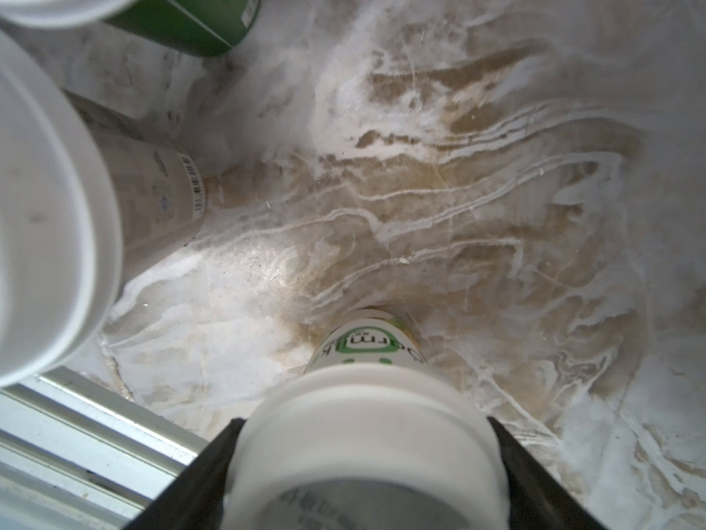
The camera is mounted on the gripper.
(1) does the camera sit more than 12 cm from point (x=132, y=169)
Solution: No
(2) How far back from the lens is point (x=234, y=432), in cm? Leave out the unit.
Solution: 8.6
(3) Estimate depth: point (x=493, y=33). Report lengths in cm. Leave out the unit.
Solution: 10.7
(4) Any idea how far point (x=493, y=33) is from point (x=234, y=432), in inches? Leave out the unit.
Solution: 6.0
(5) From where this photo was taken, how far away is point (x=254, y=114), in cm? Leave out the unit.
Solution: 11.6
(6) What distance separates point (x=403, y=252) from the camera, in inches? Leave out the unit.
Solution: 5.1
